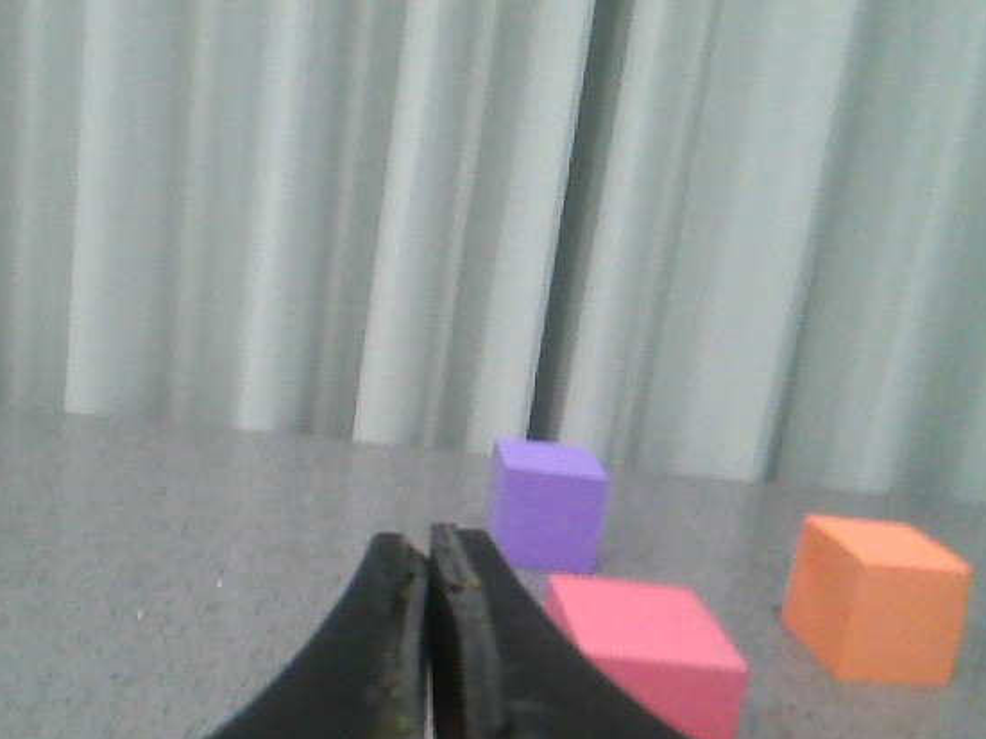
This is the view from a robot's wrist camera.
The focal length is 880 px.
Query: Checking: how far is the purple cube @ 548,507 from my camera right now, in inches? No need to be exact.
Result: Its depth is about 20 inches.
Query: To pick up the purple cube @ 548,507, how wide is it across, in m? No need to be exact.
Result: I'd estimate 0.07 metres.
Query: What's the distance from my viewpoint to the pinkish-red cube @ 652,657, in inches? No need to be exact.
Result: Looks like 12 inches.
